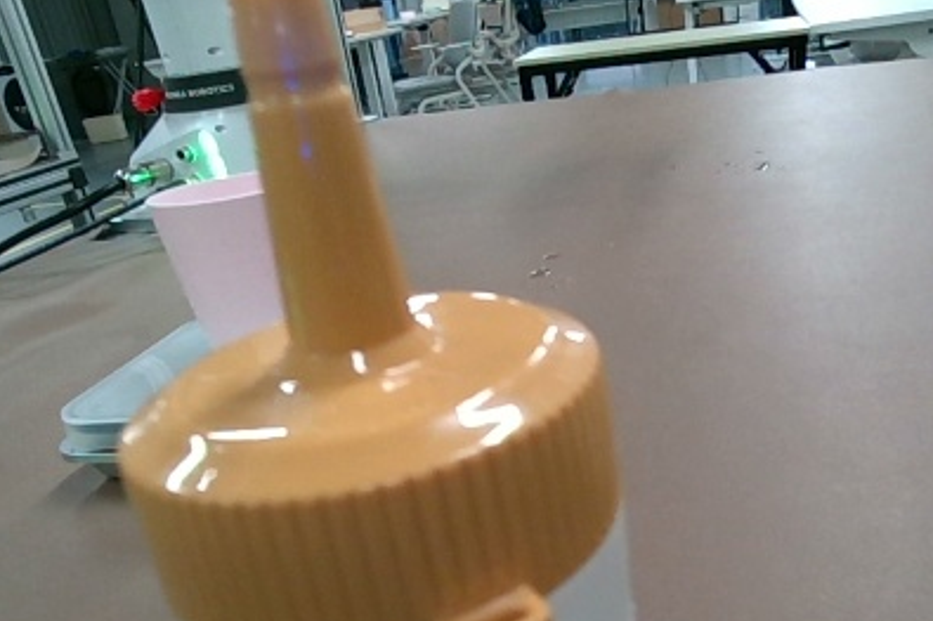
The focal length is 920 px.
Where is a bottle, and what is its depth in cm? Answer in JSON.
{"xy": [374, 489], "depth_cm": 7.4}
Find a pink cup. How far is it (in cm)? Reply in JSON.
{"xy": [211, 223], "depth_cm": 41.8}
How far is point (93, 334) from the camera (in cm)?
66.4
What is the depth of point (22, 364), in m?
0.620
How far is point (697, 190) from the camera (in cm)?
84.2
